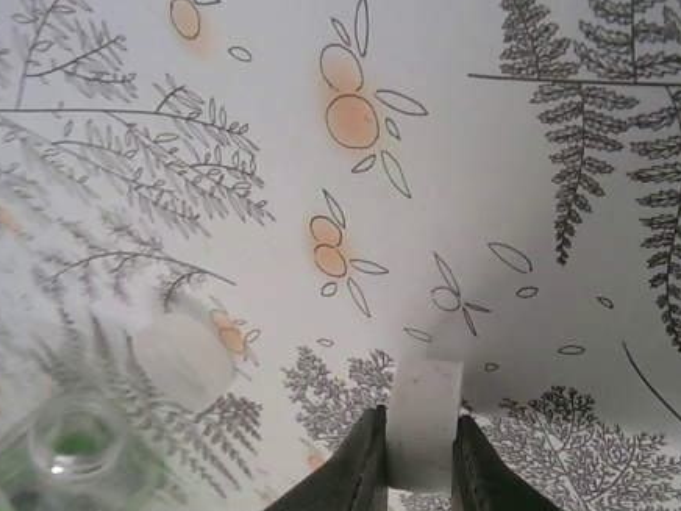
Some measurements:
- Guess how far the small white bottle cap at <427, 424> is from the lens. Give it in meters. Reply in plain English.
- The small white bottle cap at <427, 424> lies at roughly 0.133 metres from the camera.
